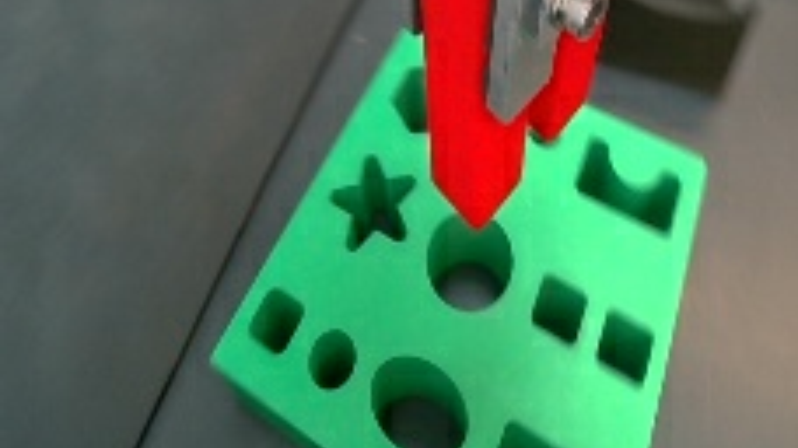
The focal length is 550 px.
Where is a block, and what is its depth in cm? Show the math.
Pixel: (495, 390)
Endpoints: (284, 227), (655, 400)
Size in pixels = sqrt((655 - 284)^2 + (400 - 227)^2) = 409 px
True size ≈ 22.9 cm
Distance from the camera = focal length * true size / size in pixels = 550 * 22.9 / 409 = 30.8 cm
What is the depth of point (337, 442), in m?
0.28
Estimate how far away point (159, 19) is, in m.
0.38
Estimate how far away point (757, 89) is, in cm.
45.2
